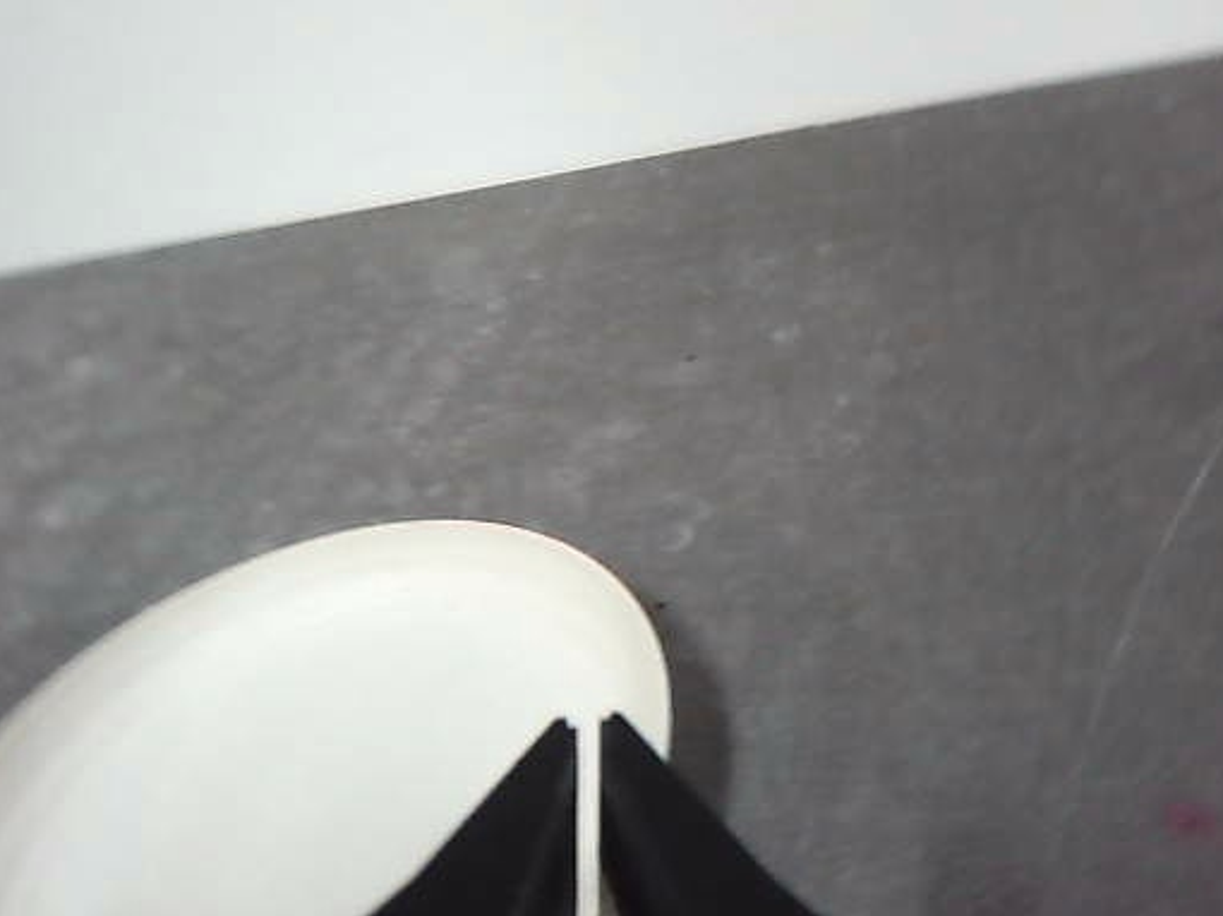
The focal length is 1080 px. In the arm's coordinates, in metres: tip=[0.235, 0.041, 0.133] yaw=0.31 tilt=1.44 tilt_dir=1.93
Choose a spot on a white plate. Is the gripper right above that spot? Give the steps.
White plate: at (252, 785)
Spot straight below the gripper: below the image
Gap right in the image ≈ -0.132 m
Gap up in the image ≈ 0.133 m
Image right, in the arm's axes = (cos(yaw), sin(yaw)) = (cos(0.31), sin(0.31)) = (0.952, 0.305)
Image up, in the arm's axes = (-sin(yaw), cos(yaw)) = (-0.305, 0.952)
Move = gap right · image right + gap up · image up = -0.132 · (0.952, 0.305) + 0.133 · (-0.305, 0.952) = (-0.166, 0.086) m
Target = tip + move = (0.235, 0.041) + (-0.166, 0.086) = (0.069, 0.127) m
Length of the move = √((-0.166)² + 0.086²) = 0.187 m
Lined up (within 0.02 m)? 0.187 ≥ 0.02, so no
